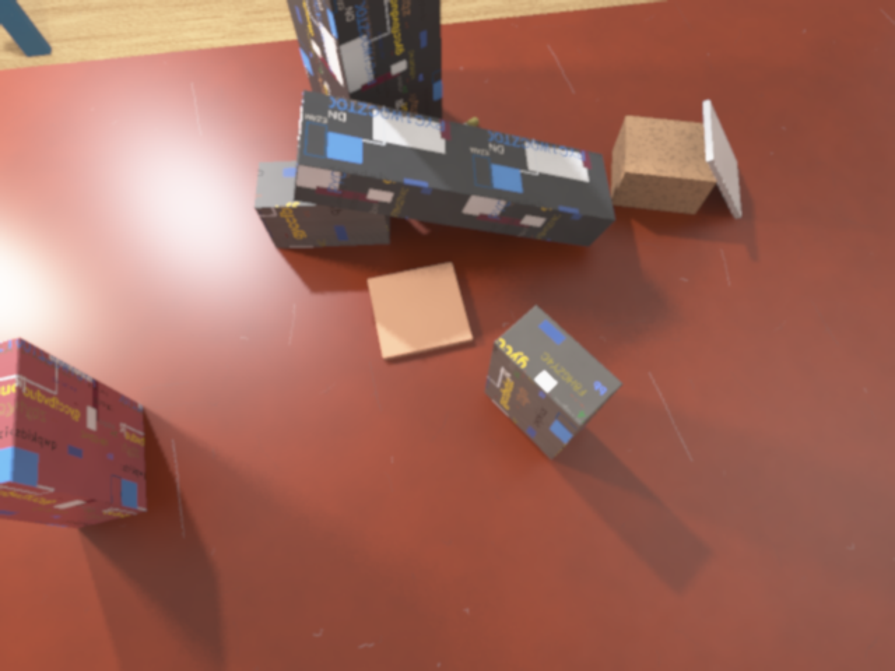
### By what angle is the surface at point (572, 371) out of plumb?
about 90 deg

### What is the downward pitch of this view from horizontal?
about 66 deg

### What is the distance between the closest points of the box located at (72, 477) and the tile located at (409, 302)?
about 19 cm

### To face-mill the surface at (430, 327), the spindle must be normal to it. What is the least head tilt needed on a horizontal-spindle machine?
about 90 deg

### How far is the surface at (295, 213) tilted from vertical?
about 1 deg

